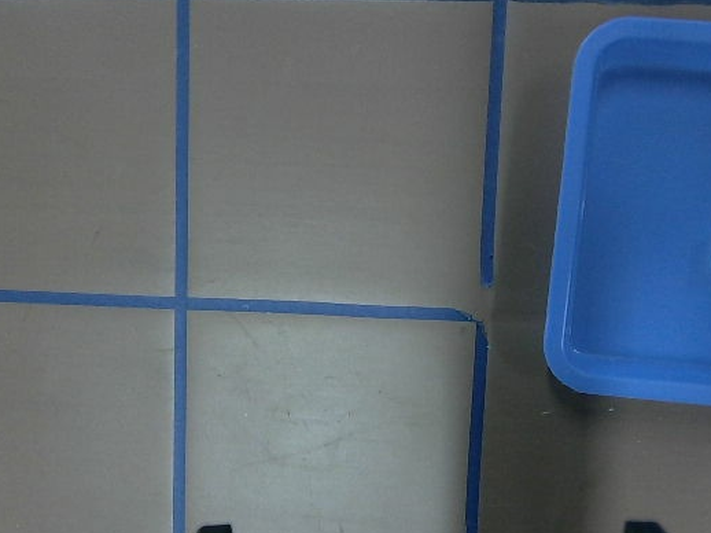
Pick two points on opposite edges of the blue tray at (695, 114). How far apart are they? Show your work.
Real size: about 26.4 cm
Edge pixels: (679, 400), (706, 24)
Size in the image = sqrt((706 - 679)^2 + (400 - 24)^2) = 377 px
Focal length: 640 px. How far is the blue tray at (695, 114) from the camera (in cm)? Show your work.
Depth = focal length * real size / size in the image = 640 * 26.4 / 377 = 44.8 cm
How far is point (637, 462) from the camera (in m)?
0.501
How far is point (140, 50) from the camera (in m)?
0.495
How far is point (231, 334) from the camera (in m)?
0.513
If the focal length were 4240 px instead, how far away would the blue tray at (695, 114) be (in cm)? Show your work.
Depth = focal length * real size / size in the image = 4240 * 26.4 / 377 = 296.9 cm
